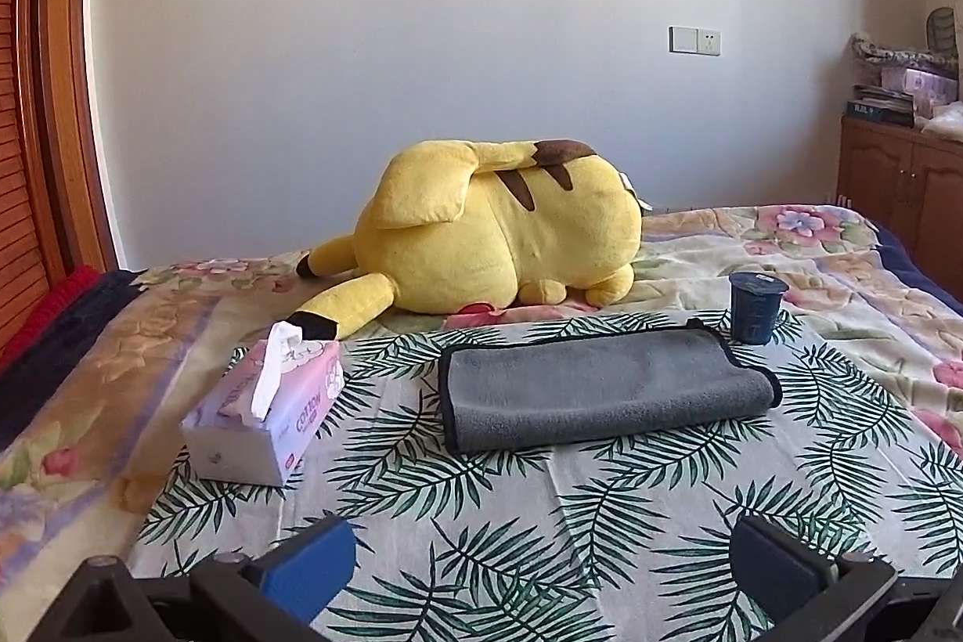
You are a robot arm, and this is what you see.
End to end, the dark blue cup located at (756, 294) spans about 3 in.
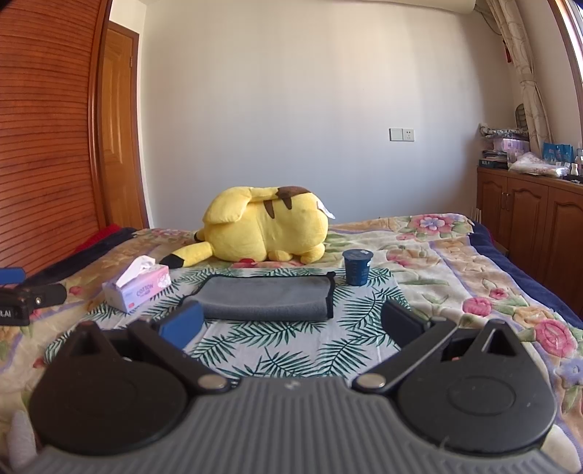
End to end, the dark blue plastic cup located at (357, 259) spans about 3 in.
